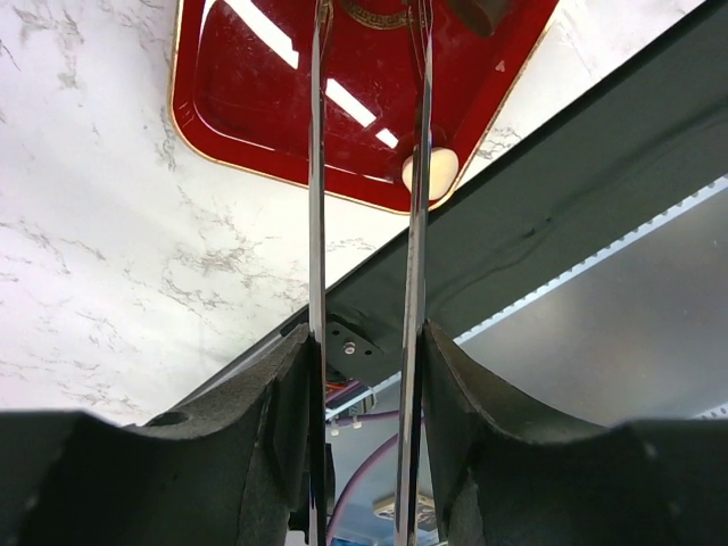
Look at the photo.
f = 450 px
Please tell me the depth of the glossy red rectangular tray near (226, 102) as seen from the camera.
0.247 meters

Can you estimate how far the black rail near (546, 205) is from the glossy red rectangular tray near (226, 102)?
0.218 meters

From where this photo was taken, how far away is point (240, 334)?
0.383 meters

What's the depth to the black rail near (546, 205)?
0.310 meters

